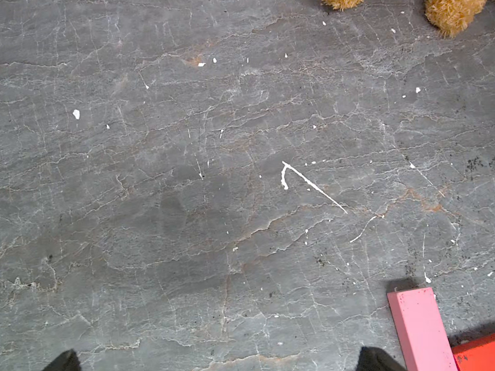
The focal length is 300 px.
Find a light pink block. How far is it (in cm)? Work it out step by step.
Pixel: (430, 362)
Edge pixels: (400, 343), (444, 329)
Size in pixels = sqrt((444 - 400)**2 + (343 - 329)**2) = 46 px
True size ~ 3.2 cm
Distance from the camera = focal length * true size / size in pixels = 300 * 3.2 / 46 = 20.9 cm
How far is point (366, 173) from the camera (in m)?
0.263
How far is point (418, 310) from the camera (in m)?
0.218
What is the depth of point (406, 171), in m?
0.263
